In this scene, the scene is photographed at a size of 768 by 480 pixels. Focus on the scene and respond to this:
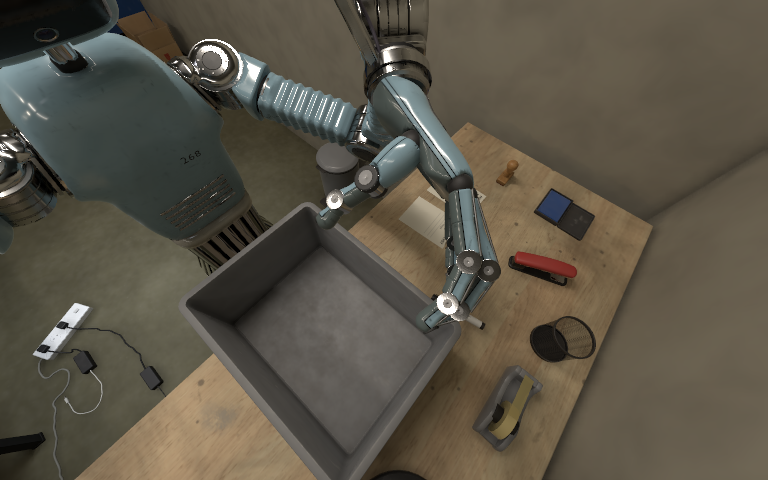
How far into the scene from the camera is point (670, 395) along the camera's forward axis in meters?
0.416

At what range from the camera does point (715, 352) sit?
1.316 ft

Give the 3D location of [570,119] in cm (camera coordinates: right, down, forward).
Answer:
(56.4, -36.4, 82.9)

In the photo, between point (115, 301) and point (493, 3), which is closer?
point (493, 3)

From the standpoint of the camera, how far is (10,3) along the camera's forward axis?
0.887 feet

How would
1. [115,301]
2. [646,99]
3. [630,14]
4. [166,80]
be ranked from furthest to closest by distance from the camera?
1. [115,301]
2. [646,99]
3. [630,14]
4. [166,80]

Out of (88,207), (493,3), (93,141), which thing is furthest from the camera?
(88,207)

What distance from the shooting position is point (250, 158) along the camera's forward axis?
204.3cm

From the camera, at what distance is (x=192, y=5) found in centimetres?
191.2

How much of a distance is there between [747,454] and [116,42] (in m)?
0.991

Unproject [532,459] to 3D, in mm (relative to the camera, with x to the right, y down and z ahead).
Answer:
(287, 424, 531)

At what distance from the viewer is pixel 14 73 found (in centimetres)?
38.4

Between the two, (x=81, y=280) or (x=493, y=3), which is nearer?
(x=493, y=3)

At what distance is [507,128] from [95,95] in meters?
1.055

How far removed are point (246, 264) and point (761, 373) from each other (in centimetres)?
76.4

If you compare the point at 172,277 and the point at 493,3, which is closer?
the point at 493,3

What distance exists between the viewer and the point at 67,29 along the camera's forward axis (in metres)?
0.326

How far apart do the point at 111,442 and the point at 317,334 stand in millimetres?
1405

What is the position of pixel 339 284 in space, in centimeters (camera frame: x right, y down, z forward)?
(-11.0, 11.0, 67.6)

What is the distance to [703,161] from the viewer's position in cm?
69.4

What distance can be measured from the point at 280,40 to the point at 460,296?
1.854 metres

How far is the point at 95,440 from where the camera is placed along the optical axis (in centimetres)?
122.4

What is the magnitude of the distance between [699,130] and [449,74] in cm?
70.3
